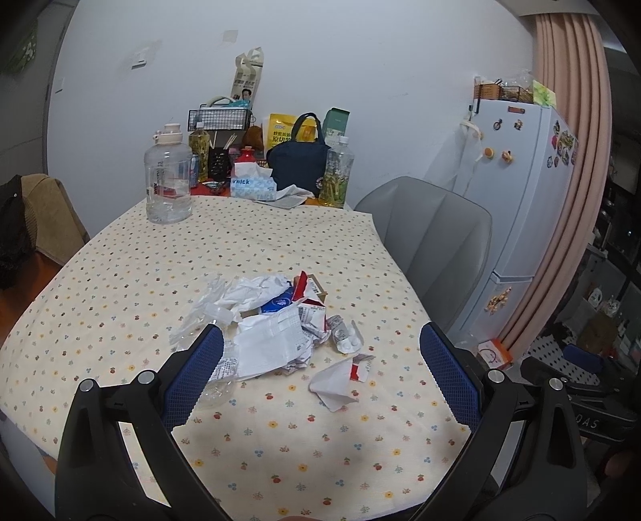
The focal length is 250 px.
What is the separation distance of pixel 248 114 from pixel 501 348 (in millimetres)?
1873

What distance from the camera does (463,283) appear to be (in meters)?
0.565

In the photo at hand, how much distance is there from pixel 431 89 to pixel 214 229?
4.073 ft

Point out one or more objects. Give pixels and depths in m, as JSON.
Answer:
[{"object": "bottle", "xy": [336, 172], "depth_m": 0.731}, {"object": "table", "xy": [119, 289], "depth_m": 0.281}, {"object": "tissue box", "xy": [253, 188], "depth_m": 0.677}, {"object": "navy bag", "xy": [296, 160], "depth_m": 0.771}]

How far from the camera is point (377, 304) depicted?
37.9cm

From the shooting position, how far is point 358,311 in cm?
35.8

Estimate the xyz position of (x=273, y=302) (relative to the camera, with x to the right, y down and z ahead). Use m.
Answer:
(-0.058, 0.057, 0.301)

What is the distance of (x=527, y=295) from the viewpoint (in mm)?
1075

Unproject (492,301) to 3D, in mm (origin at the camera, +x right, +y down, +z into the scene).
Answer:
(868, 227, 1009)

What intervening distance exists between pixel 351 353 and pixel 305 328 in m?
0.073

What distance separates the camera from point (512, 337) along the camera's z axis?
114.4cm

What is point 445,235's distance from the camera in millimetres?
671

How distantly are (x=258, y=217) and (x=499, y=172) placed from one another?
1.102 m

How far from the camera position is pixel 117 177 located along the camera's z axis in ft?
3.070

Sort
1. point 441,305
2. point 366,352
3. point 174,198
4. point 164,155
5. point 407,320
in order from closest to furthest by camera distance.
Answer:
point 366,352, point 407,320, point 164,155, point 174,198, point 441,305

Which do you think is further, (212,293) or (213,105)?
(213,105)

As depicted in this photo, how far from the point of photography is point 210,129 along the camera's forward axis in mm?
834

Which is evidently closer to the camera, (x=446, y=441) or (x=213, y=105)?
(x=446, y=441)
